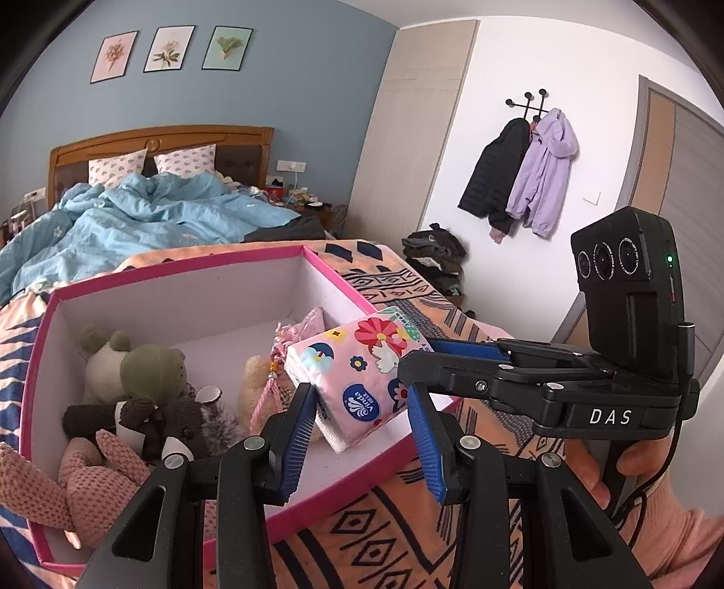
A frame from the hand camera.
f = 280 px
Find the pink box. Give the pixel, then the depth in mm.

(181, 267), 225 millimetres

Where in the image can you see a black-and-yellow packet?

I can't see the black-and-yellow packet here.

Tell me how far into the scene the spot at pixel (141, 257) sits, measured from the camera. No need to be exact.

Approximately 360 millimetres

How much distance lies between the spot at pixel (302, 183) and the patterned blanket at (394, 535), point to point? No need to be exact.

Approximately 2339 millimetres

